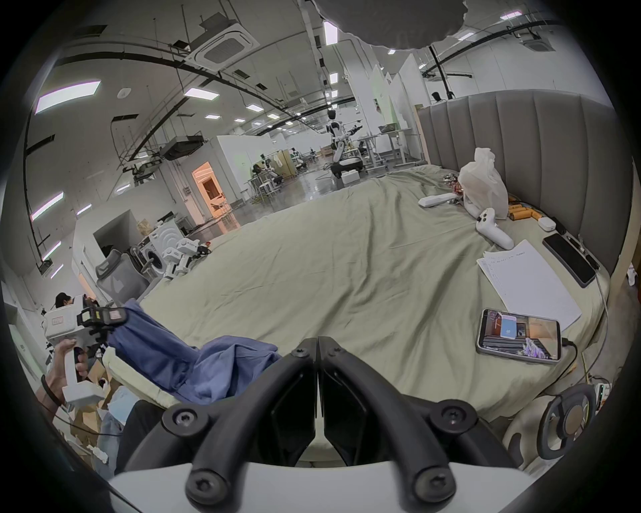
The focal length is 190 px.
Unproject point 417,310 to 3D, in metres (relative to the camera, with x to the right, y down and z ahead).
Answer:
(0.156, 0.086, 0.275)

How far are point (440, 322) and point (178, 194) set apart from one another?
334.75 inches

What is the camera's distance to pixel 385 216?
588 millimetres

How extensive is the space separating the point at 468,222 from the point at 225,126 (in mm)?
8415

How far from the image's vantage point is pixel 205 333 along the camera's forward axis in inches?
16.08

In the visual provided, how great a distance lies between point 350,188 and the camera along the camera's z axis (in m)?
1.031

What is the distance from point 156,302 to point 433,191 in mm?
1411

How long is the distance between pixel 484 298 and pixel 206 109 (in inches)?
333.71

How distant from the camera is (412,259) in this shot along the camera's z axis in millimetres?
379

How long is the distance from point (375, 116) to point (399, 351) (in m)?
6.013

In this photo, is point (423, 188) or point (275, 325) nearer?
point (275, 325)

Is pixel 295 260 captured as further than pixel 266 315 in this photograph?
Yes

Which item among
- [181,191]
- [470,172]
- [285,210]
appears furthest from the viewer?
[181,191]

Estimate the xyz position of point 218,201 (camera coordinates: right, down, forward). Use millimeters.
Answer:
(-4110, -2227, 6751)

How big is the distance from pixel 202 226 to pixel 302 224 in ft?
23.787

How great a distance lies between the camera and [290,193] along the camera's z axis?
4611mm

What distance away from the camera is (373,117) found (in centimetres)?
436.0

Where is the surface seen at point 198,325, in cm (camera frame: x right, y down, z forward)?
(-35.0, 19.4, 44.7)

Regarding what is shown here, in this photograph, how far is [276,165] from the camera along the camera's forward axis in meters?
6.393

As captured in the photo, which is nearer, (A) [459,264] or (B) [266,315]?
(A) [459,264]

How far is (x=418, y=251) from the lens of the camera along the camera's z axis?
1.282 feet

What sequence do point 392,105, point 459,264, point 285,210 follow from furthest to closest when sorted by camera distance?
point 392,105 → point 285,210 → point 459,264

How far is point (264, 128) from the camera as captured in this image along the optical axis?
6.103 meters
